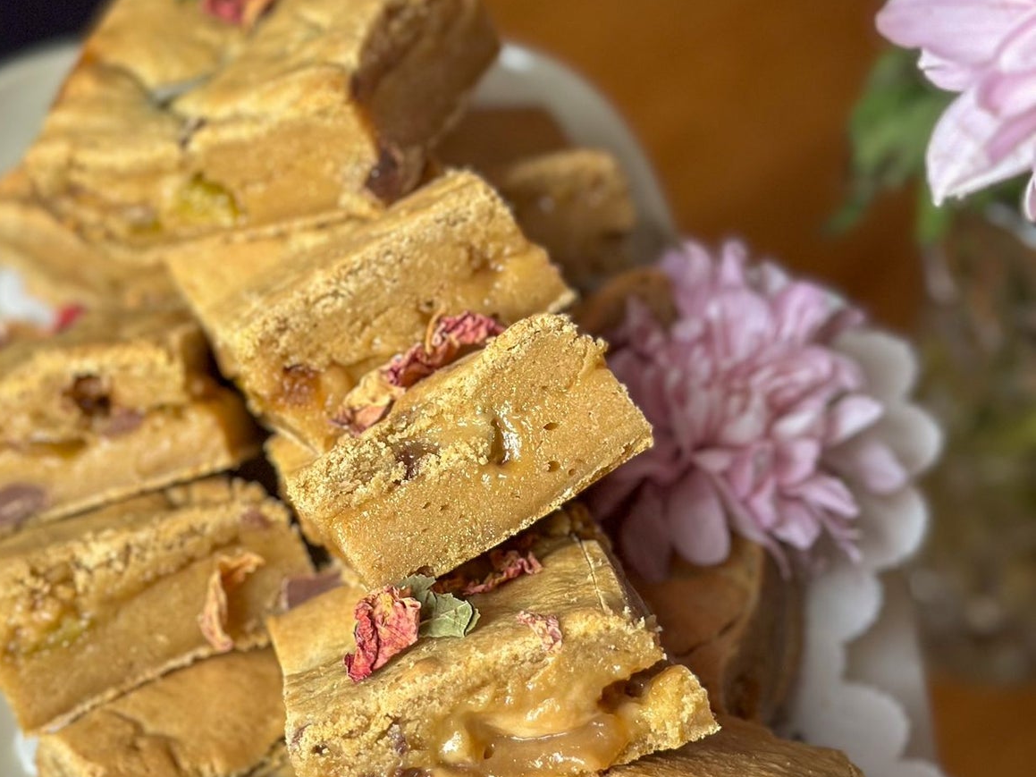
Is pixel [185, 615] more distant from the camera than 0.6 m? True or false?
false

